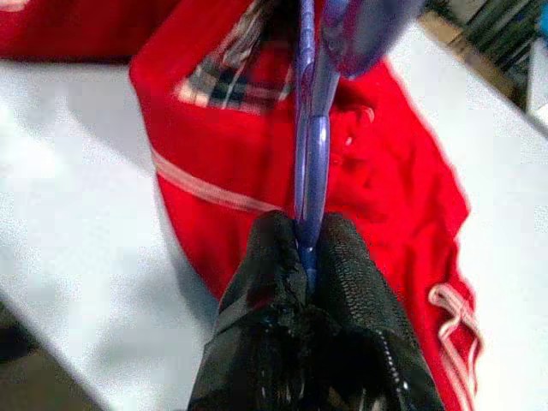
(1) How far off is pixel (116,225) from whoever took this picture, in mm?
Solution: 176 millimeters
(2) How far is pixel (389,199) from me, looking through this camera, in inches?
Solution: 9.7 inches
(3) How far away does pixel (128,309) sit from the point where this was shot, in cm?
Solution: 15.8 centimeters
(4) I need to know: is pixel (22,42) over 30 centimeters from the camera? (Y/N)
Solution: N
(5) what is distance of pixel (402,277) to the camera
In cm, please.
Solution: 21.9 centimeters
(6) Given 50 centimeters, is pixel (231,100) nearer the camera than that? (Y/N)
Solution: Y
